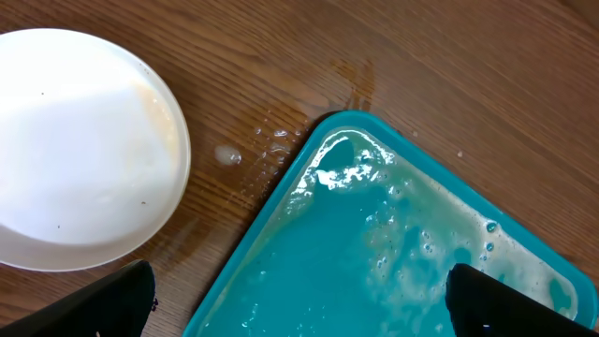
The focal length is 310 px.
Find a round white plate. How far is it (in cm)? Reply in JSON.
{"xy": [76, 149], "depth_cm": 25.6}
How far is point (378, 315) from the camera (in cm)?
31.8
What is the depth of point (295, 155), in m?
0.300
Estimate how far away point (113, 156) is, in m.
0.262
